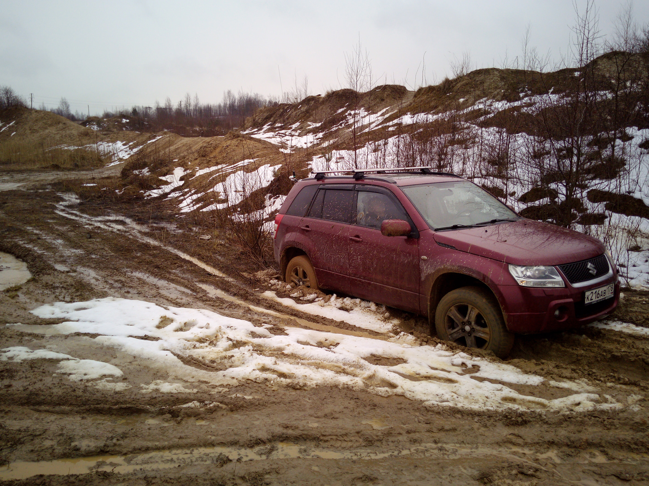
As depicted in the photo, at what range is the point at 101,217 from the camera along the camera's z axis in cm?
1350

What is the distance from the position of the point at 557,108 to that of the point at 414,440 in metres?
7.80

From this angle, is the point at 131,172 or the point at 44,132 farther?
the point at 44,132

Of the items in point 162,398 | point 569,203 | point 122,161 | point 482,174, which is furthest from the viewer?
point 122,161

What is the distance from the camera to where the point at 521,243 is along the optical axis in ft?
13.0

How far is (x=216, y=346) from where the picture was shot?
426 centimetres

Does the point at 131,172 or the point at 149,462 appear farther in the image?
the point at 131,172

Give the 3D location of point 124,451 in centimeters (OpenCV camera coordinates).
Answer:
(-131, 136, 263)

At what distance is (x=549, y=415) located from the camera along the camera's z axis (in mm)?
3004

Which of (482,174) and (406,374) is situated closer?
(406,374)

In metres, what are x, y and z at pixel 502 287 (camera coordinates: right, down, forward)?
(1.62, 0.41, 3.67)

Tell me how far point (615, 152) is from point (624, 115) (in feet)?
3.10

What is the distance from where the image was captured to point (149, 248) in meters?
9.20

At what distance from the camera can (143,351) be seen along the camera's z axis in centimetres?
408

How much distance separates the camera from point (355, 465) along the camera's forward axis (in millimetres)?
2510

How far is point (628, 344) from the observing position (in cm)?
405

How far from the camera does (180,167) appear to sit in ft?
75.0

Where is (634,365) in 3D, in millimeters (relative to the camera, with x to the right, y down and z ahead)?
(2872, 1131, 3729)

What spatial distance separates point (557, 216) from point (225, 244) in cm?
752

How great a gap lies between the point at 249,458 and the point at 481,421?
5.48ft

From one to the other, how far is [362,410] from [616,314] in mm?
3554

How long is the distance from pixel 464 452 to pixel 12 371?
3.86 m

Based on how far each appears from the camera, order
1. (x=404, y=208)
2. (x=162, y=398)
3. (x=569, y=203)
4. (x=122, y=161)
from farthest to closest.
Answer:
(x=122, y=161) → (x=569, y=203) → (x=404, y=208) → (x=162, y=398)
